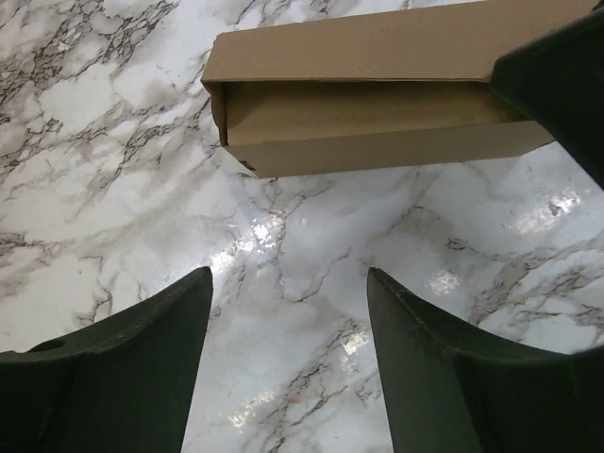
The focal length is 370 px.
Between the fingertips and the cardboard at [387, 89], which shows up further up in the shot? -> the cardboard at [387, 89]
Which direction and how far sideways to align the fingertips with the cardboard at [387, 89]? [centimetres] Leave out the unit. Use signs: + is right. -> 4.3
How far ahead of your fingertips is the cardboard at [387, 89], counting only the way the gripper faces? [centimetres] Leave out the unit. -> 7.1
